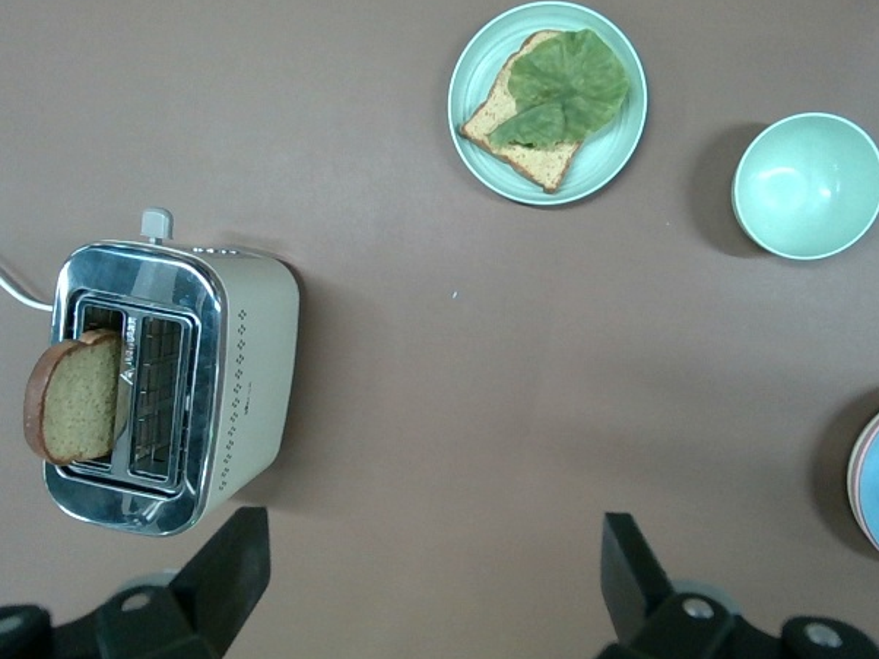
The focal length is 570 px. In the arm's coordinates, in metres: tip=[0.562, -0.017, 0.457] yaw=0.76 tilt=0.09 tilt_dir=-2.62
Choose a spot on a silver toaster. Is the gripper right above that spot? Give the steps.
Silver toaster: pixel (206, 316)
Going straight down, the gripper lands at: (500, 358)
Error right in the image: about -0.234 m
Error up in the image: about 0.057 m
Image right, in the arm's axes = (cos(yaw), sin(yaw)) = (cos(0.76), sin(0.76)) = (0.725, 0.689)
Image up, in the arm's axes = (-sin(yaw), cos(yaw)) = (-0.689, 0.725)
Move = error right * image right + error up * image up = -0.234 * (0.725, 0.689) + 0.057 * (-0.689, 0.725) = (-0.209, -0.120) m
Goal = tip + move = (0.562, -0.017) + (-0.209, -0.120) = (0.353, -0.137) m
Length of the move = sqrt((-0.209)^2 + (-0.120)^2) = 0.241 m
Lined up (within 0.02 m)? 0.241 >= 0.02, so no
